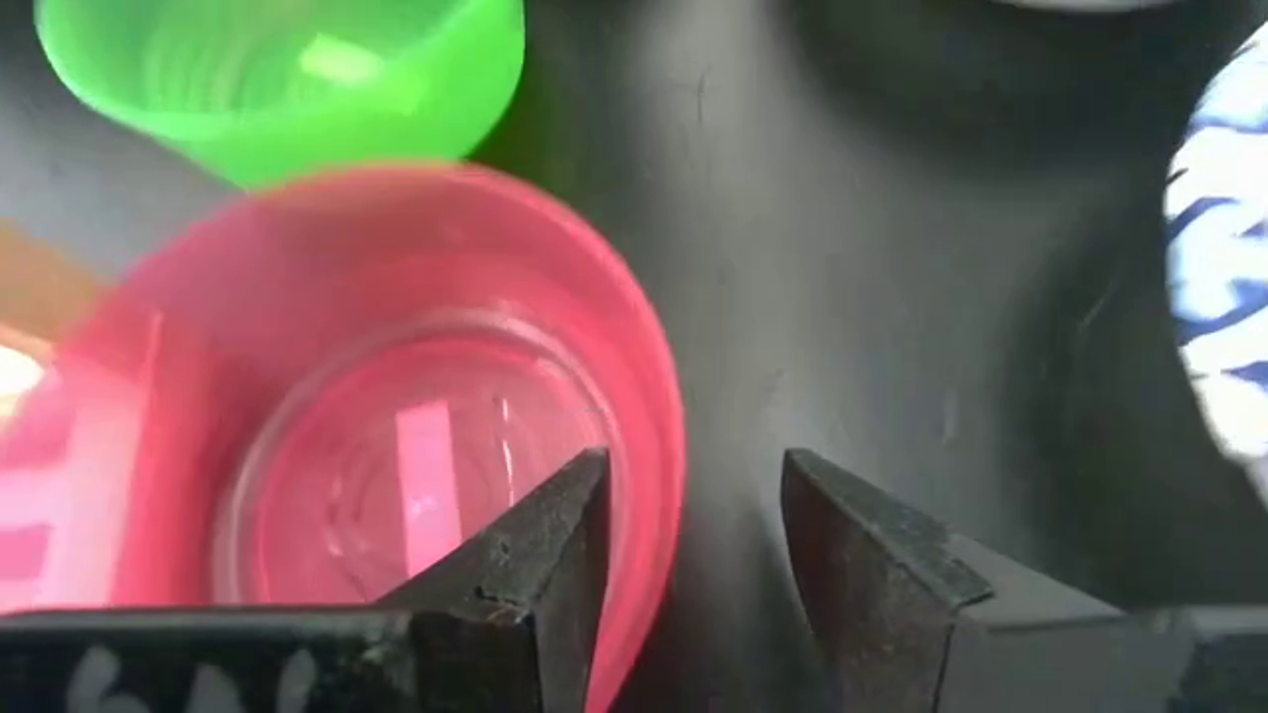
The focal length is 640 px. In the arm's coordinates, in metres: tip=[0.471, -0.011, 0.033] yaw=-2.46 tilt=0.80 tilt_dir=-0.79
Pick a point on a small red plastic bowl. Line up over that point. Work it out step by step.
Small red plastic bowl: at (393, 329)
Going straight down, the gripper lands at: (703, 516)
Offset right in the picture ≈ -0.075 m
Offset up in the picture ≈ 0.045 m
Picture right, in the arm's axes = (cos(yaw), sin(yaw)) = (cos(-2.46), sin(-2.46)) = (-0.777, -0.630)
Picture up, in the arm's axes = (-sin(yaw), cos(yaw)) = (0.630, -0.777)
Move = offset right × picture right + offset up × picture up = -0.075 × (-0.777, -0.630) + 0.045 × (0.630, -0.777) = (0.087, 0.012) m
Goal = tip + move = (0.471, -0.011) + (0.087, 0.012) = (0.558, 0.001) m
Length of the move = √(0.087² + 0.012²) = 0.088 m
Lined up to begin with (within 0.02 m)? 0.088 ≥ 0.02, so no
